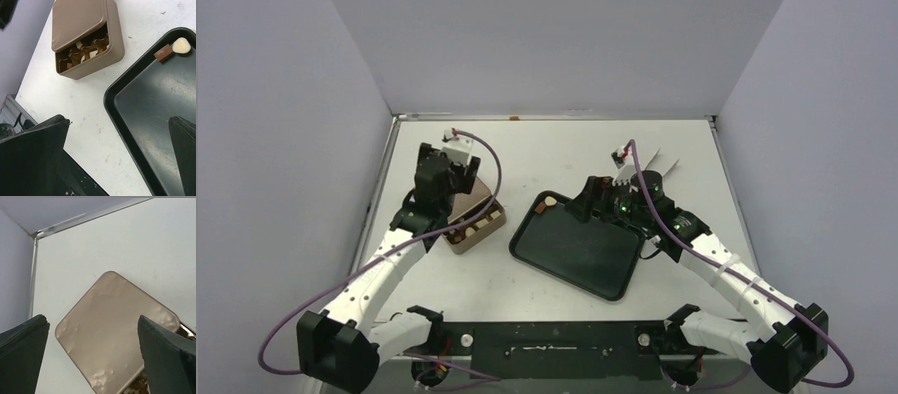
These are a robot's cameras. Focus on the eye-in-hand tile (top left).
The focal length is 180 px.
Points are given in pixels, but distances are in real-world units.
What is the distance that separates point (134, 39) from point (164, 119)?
202 mm

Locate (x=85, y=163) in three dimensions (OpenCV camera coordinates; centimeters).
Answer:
(-3.1, 16.5, 45.3)

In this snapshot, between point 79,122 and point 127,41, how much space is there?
0.244m

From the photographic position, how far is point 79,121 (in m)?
0.489

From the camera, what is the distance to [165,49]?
0.344 m

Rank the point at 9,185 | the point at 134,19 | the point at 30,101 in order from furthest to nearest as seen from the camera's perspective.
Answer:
the point at 30,101 > the point at 134,19 > the point at 9,185

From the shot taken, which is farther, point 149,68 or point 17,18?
point 17,18

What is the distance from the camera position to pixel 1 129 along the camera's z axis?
487mm

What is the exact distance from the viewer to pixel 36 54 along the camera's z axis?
68.7 cm

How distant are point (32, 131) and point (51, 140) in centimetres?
2.0

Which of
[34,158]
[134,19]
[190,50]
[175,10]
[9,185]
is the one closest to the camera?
[9,185]

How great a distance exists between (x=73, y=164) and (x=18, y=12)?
21.83 inches

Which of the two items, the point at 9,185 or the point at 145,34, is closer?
the point at 9,185

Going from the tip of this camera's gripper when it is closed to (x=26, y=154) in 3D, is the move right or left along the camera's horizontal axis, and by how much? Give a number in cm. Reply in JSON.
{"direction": "left", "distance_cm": 5.1}

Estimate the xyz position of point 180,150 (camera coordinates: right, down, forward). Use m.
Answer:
(0.057, 0.036, 0.117)

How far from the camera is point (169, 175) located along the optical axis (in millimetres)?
316

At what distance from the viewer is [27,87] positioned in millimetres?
686

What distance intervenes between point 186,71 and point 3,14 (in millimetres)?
326

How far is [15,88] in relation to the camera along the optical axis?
0.774 m

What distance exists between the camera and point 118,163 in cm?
39.2

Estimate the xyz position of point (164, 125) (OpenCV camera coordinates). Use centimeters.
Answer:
(13.2, 5.5, 33.8)

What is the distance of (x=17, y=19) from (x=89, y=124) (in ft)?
1.585

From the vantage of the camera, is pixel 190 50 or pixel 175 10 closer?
pixel 190 50

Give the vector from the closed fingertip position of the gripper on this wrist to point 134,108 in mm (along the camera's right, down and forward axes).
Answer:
(65, 5, 238)

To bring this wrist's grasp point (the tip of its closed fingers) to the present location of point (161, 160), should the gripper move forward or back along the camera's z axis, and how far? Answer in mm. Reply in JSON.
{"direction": "forward", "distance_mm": 182}

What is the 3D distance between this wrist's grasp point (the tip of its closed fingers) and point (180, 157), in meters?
0.056

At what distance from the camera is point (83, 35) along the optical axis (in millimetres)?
436
